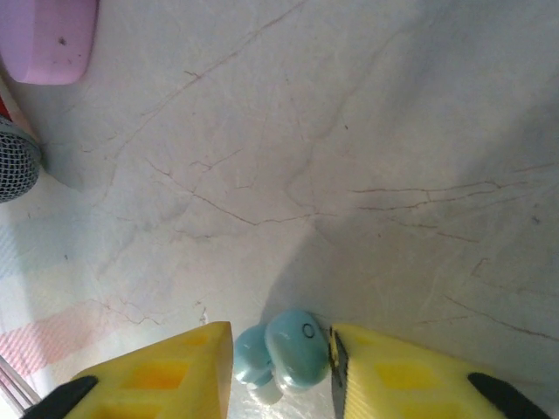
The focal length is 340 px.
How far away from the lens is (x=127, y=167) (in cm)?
15.0

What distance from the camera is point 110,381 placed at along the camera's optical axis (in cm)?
6.2

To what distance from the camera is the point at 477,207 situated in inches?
2.71

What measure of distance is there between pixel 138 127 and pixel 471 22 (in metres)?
0.119

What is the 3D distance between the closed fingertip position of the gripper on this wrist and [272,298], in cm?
1.9

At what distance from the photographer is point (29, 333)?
0.331m

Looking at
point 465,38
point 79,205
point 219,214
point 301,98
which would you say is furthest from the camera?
point 79,205

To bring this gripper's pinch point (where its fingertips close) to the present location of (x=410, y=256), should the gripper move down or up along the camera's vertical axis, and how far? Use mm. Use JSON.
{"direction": "up", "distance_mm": 24}

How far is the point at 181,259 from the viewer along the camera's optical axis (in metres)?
0.139

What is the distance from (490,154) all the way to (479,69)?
0.053 feet

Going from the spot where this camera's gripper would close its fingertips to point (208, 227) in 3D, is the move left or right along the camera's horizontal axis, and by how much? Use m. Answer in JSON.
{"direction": "left", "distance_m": 0.026}

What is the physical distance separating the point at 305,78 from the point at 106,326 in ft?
0.623

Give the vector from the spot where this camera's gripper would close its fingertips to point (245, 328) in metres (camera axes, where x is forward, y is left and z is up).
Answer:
(0.030, 0.012, -0.007)

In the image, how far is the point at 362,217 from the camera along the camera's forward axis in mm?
85

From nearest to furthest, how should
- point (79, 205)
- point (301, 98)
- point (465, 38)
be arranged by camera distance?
point (465, 38) → point (301, 98) → point (79, 205)

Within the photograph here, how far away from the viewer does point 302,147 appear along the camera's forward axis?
0.092m

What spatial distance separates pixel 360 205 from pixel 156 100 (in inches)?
3.43

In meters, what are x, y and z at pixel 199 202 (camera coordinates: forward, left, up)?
(0.124, 0.027, 0.003)

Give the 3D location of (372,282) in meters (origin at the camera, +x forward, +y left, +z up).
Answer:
(0.087, -0.025, -0.018)

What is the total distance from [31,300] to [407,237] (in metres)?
0.340

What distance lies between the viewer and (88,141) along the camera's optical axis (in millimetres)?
168

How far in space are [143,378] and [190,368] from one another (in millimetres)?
11

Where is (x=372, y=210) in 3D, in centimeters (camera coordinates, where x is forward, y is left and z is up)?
(8.3, -2.4, 0.0)

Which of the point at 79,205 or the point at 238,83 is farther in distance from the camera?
the point at 79,205

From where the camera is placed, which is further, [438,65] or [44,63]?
[44,63]

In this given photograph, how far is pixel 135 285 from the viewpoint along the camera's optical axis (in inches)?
6.66
